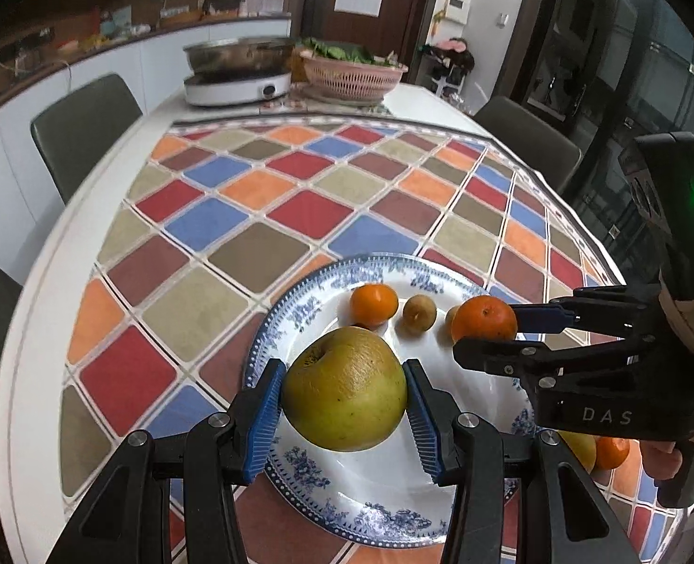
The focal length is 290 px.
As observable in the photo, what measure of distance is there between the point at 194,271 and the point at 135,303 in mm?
60

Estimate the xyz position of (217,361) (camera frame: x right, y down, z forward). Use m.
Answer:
(-0.088, 0.053, 0.178)

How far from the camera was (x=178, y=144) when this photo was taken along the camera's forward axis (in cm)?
36.5

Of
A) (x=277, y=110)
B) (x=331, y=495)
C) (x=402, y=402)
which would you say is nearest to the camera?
(x=402, y=402)

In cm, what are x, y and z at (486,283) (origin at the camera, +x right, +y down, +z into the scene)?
(13.8, 0.1, 26.3)

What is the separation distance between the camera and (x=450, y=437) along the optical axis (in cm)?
6.7

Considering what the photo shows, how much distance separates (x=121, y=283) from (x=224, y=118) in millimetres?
392

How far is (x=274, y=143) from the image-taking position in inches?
15.10

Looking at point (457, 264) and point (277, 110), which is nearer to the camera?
point (457, 264)

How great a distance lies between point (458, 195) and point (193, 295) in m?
0.339

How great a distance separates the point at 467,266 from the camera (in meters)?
0.274

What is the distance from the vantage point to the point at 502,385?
0.189 meters

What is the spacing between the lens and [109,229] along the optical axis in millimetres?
236

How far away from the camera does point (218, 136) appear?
391 mm

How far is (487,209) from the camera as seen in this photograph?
1.172ft

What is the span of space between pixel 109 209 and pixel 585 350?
43.9 centimetres

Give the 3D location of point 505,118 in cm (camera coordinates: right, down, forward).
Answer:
(45.1, -46.9, 63.7)

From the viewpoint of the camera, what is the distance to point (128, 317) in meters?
0.182

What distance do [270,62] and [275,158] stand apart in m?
0.304

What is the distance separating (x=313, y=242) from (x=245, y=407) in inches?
7.71

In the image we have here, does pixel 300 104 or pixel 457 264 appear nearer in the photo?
pixel 457 264

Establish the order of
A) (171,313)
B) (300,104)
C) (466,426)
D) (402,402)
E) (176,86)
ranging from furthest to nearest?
(176,86)
(300,104)
(171,313)
(402,402)
(466,426)

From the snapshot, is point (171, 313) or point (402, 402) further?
point (171, 313)
